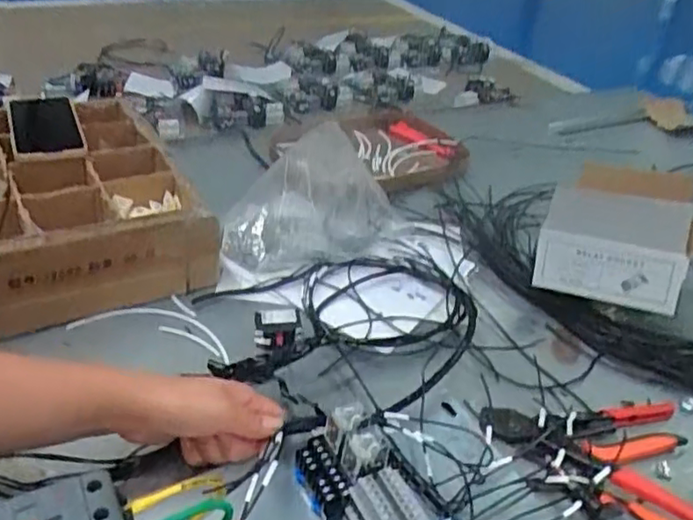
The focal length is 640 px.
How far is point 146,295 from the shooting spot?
677 mm

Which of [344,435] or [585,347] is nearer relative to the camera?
[344,435]

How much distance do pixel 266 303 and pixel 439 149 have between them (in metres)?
0.49

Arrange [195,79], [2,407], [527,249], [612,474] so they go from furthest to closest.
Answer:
[195,79] → [527,249] → [612,474] → [2,407]

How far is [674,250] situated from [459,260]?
0.24 metres

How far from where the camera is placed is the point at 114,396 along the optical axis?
456 mm

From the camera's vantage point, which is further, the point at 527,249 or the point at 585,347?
the point at 527,249

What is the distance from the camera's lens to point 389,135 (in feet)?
3.62

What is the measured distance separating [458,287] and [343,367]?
0.19m

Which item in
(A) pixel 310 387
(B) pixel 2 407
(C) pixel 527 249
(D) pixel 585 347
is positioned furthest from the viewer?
(C) pixel 527 249

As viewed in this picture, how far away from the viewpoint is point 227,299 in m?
0.71

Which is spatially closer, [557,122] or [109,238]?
[109,238]

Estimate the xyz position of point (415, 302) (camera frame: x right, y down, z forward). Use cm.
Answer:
(7.9, 4.9, 73.4)

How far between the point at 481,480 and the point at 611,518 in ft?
0.34

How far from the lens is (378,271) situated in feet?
2.54

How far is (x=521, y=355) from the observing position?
0.68 m

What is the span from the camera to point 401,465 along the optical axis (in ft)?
1.72

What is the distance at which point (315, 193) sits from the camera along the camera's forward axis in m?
0.85

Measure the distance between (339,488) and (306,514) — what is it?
0.04m

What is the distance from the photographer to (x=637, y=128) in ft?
4.51

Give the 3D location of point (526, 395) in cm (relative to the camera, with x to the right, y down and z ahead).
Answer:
(17.8, 13.4, 63.3)

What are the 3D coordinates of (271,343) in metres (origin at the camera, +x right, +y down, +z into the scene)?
(-0.074, 0.082, 0.634)

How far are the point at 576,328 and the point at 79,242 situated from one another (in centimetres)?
53.4
